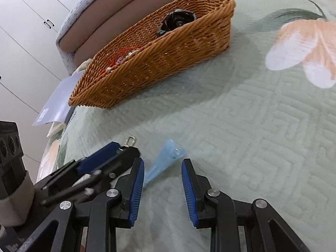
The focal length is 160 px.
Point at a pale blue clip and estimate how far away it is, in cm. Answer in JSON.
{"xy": [163, 161], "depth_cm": 14.4}
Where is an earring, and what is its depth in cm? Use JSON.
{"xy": [130, 140], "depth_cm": 19.2}
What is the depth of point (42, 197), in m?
0.11
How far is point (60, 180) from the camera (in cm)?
14.4
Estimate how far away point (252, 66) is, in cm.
14.4
